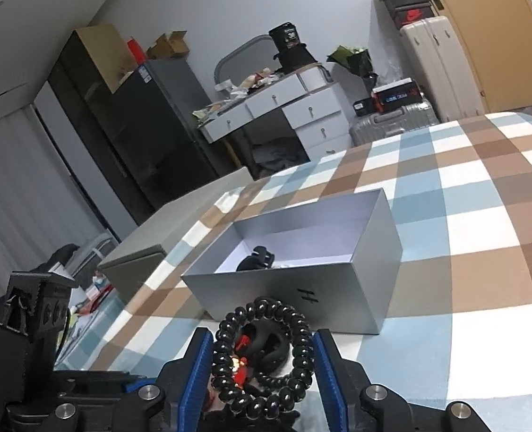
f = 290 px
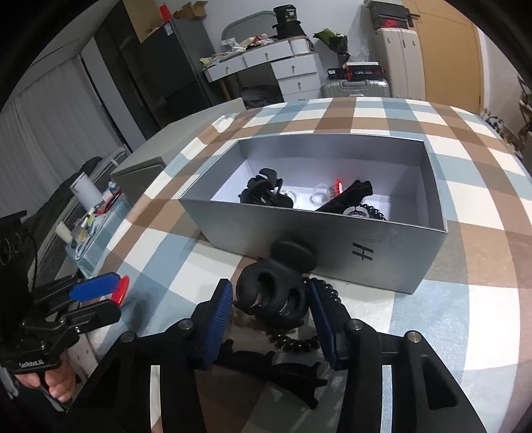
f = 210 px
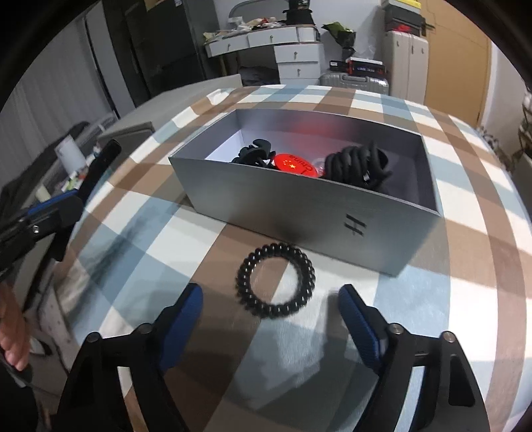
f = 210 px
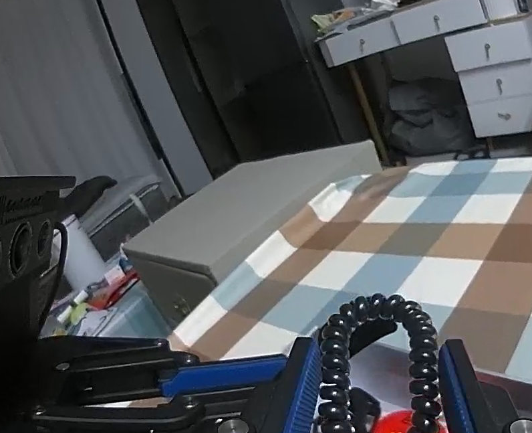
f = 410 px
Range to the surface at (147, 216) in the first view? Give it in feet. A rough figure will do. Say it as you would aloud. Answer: Nine feet.
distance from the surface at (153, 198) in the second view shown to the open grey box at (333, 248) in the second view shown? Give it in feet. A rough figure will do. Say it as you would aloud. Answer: One foot.
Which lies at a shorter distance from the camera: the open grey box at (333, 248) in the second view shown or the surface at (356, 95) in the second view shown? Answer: The open grey box at (333, 248) in the second view shown.
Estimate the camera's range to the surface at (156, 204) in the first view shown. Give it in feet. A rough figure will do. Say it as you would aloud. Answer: Nine feet.
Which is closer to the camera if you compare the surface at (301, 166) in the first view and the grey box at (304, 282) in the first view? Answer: The grey box at (304, 282) in the first view.
